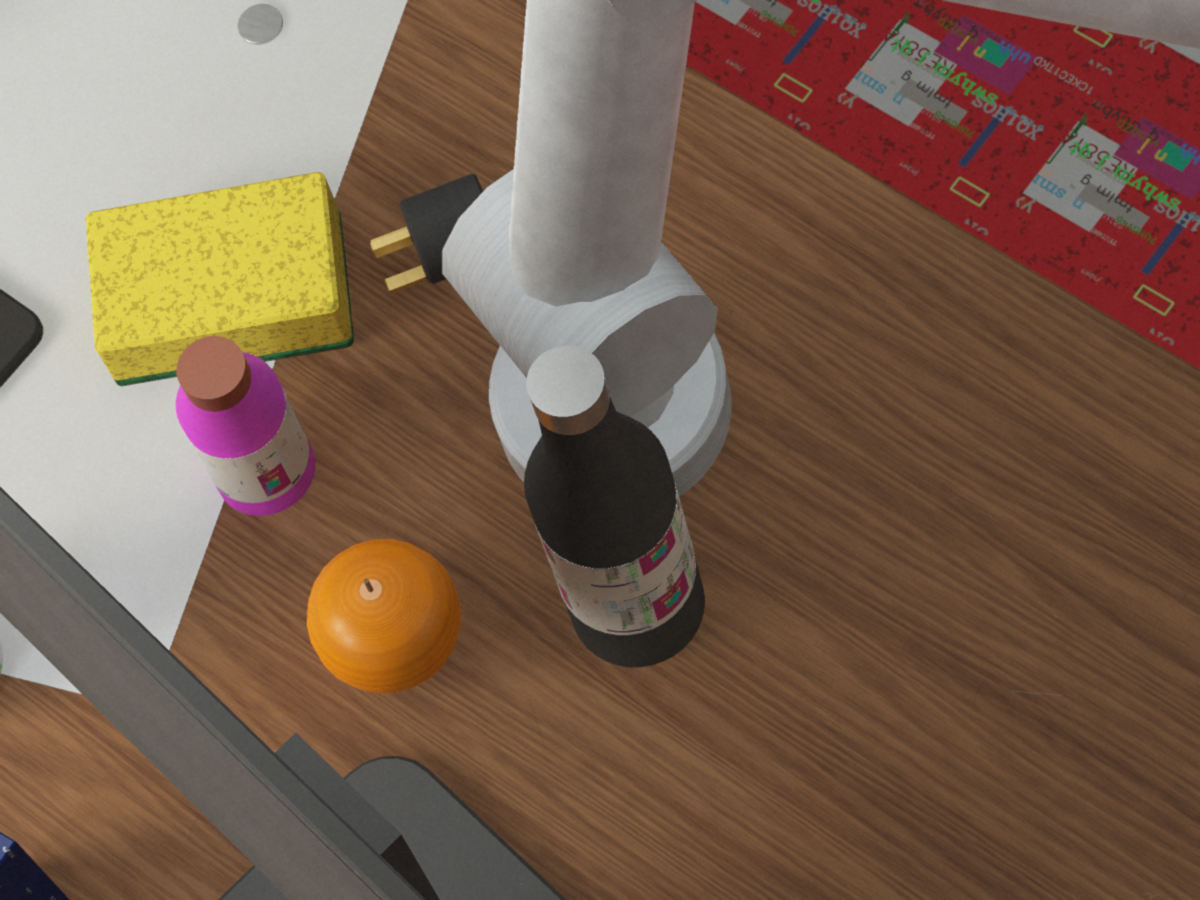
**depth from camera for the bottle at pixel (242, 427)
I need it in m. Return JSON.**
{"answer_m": 1.50}

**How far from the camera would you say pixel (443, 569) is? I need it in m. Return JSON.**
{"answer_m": 1.50}

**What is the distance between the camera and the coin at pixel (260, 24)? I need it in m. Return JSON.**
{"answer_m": 1.67}

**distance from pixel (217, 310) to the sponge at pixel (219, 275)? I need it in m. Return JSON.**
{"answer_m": 0.02}

